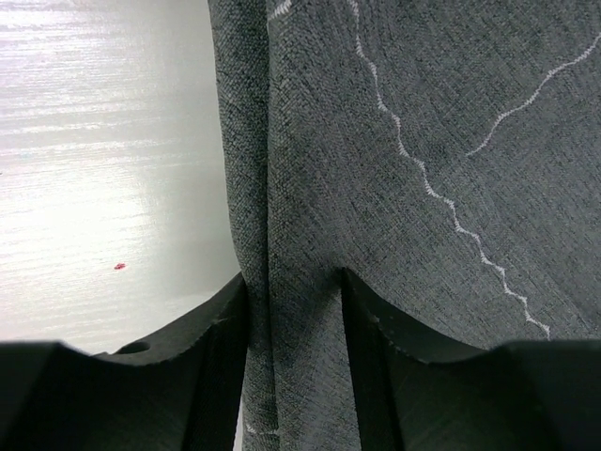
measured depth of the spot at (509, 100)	14.8cm
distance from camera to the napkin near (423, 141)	14.2cm
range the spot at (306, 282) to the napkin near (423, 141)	7.1cm
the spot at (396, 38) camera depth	12.6cm
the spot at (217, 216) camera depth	14.0cm
